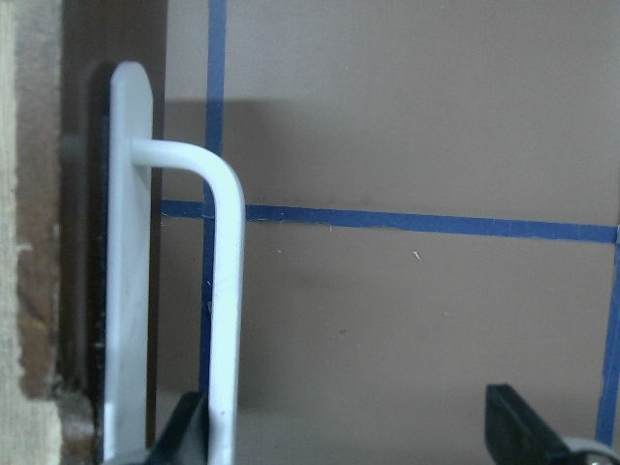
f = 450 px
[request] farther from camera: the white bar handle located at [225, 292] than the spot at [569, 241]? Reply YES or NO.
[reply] NO
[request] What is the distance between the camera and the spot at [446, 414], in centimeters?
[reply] ~26.4 centimeters
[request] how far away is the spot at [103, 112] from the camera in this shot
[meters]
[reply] ~0.111 meters
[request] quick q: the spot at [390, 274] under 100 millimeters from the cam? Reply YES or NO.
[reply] NO
